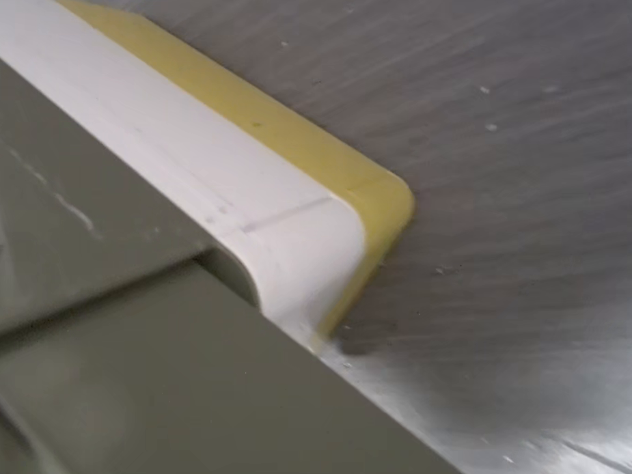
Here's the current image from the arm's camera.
Of the two, the point at (x=27, y=235) and the point at (x=74, y=100), the farther is the point at (x=74, y=100).
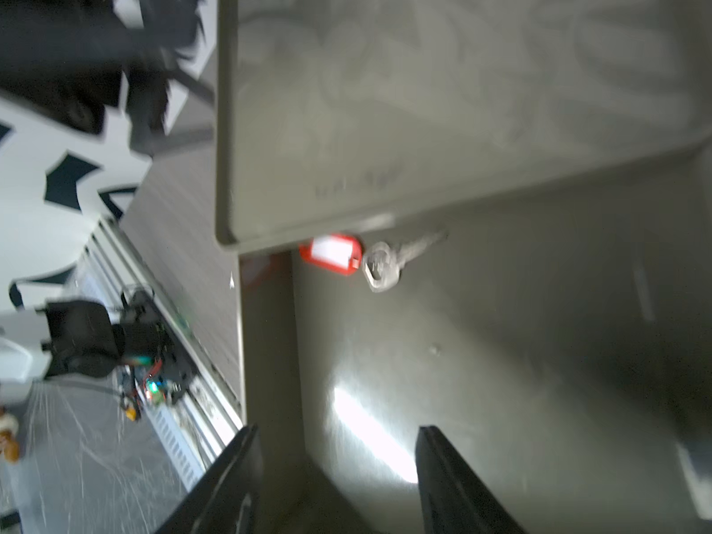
Of the two, the point at (x=114, y=352) and the point at (x=322, y=424), the farther is the point at (x=114, y=352).
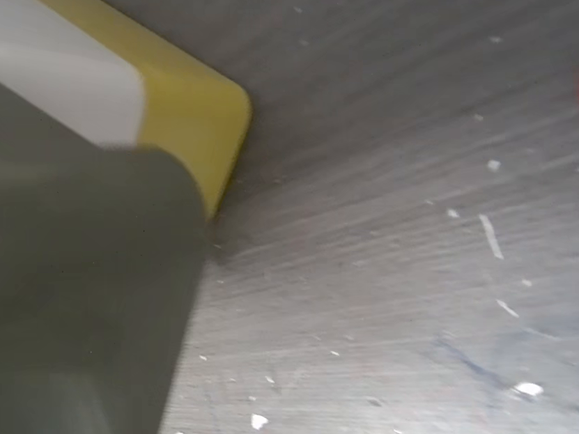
Of the two, the point at (x=273, y=318) and the point at (x=560, y=79), the farther is the point at (x=273, y=318).
